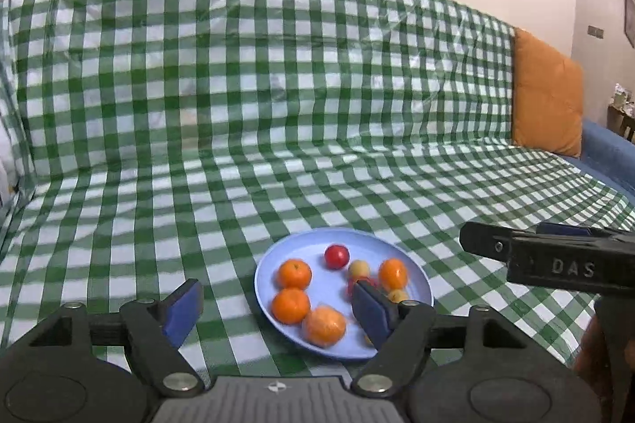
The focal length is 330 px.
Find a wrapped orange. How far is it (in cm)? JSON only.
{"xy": [324, 326], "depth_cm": 28.8}
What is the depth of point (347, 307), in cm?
34.3
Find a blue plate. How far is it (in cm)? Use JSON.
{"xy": [412, 268], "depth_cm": 37.1}
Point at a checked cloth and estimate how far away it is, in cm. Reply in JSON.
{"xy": [244, 131], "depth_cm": 65.1}
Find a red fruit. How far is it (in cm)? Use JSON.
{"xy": [336, 256], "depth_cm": 38.8}
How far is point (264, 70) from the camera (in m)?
0.624
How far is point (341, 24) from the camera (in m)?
0.643
